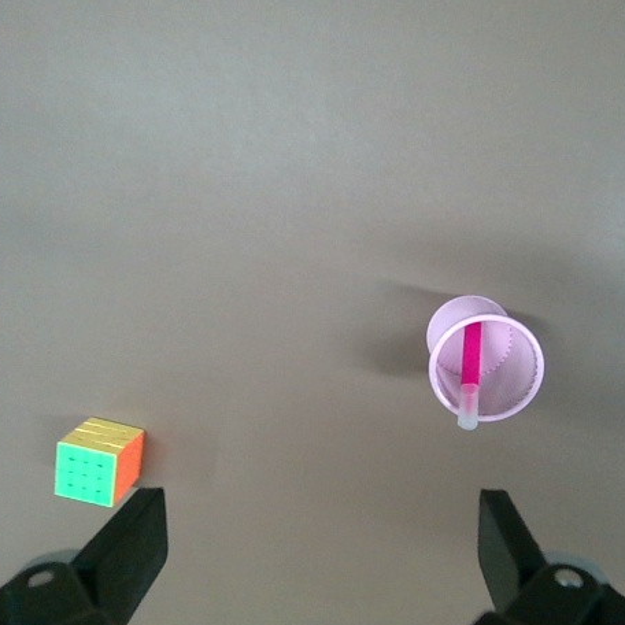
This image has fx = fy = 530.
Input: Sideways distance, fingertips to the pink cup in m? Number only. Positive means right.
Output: +0.155
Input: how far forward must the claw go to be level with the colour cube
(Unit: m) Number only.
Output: 0.340
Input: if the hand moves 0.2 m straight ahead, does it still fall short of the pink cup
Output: yes
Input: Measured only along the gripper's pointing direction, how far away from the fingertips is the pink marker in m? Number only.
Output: 0.264
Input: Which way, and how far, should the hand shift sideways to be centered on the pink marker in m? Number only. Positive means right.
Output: +0.101
